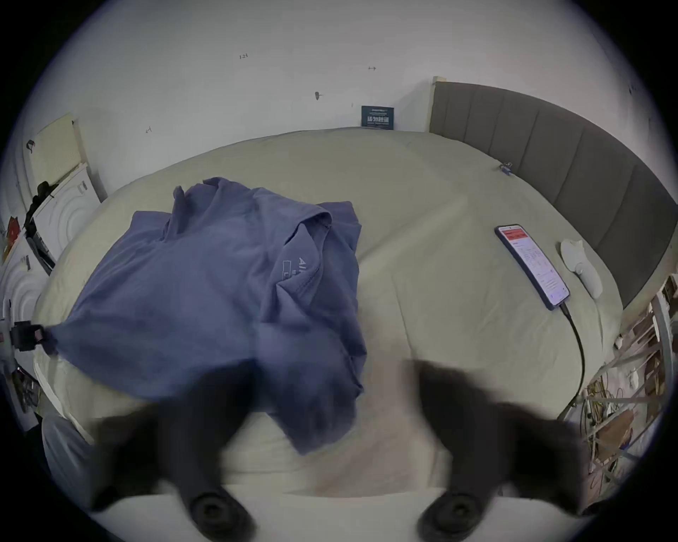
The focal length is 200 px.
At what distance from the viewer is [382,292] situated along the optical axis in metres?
0.195

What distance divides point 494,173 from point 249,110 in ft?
3.458

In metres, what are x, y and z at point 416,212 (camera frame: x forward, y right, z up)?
(0.278, 0.116, 0.089)

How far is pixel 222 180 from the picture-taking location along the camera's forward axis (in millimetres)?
347

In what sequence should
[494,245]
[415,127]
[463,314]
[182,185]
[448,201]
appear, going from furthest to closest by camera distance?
[415,127] > [182,185] > [448,201] > [494,245] > [463,314]

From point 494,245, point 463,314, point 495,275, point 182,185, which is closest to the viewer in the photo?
point 463,314

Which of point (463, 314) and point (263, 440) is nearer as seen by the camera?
point (263, 440)

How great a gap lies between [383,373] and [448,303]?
0.322ft

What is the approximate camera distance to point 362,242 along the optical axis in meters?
0.237

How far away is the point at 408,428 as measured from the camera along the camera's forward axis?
0.117 m

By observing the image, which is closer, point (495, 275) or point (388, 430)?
point (388, 430)

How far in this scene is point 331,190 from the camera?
321 millimetres

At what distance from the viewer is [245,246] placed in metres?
0.265

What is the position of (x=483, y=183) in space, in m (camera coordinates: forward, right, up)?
(0.355, 0.333, 0.203)

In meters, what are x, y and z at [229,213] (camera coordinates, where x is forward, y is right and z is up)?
(0.318, -0.197, 0.104)

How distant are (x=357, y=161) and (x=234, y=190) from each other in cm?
27.7

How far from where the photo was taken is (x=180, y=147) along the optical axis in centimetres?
73.1

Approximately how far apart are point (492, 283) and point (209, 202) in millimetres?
488

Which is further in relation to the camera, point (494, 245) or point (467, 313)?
point (494, 245)

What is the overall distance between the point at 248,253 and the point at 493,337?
1.018 ft

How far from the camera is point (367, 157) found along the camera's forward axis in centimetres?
44.0

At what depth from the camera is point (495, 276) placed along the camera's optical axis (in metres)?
0.202

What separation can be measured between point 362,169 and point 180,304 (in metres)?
0.406
